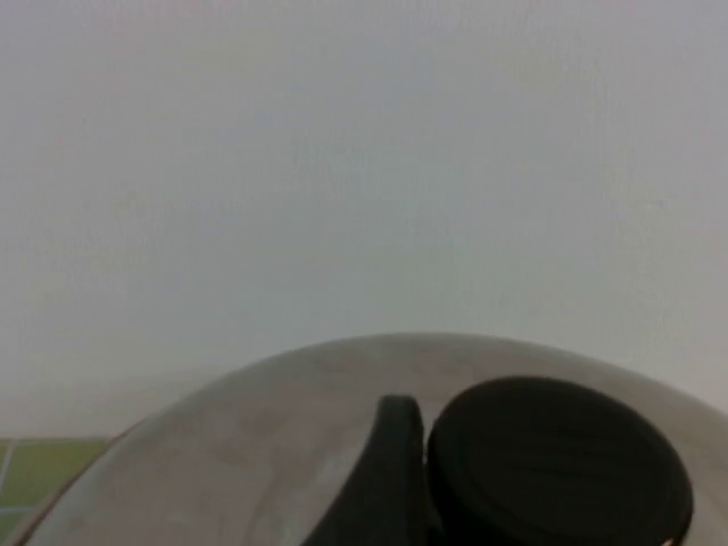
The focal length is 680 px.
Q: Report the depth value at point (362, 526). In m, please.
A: 0.074 m.
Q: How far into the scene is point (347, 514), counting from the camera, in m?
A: 0.077 m.
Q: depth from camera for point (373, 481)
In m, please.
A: 0.084 m.
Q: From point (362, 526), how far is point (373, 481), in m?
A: 0.010 m.
